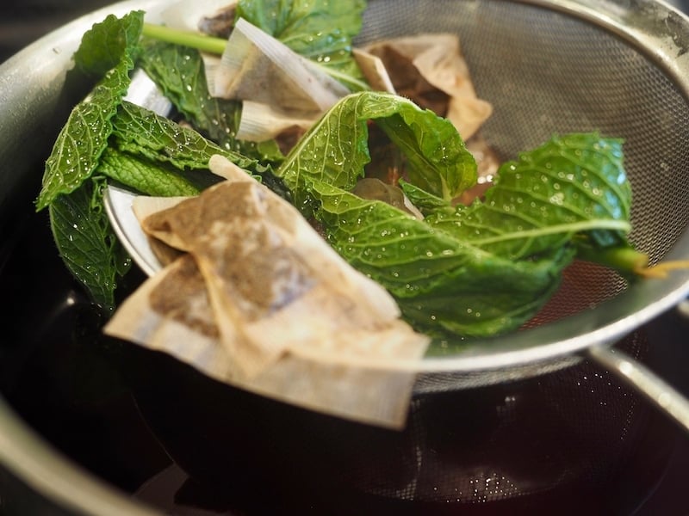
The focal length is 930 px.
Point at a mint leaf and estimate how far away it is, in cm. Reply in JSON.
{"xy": [461, 239], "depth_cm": 20.2}
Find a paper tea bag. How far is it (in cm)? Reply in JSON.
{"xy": [270, 306], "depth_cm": 17.3}
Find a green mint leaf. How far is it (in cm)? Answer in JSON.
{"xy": [436, 267], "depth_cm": 19.4}
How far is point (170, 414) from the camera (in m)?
0.231
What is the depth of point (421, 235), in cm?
19.7
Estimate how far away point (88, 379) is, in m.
0.239
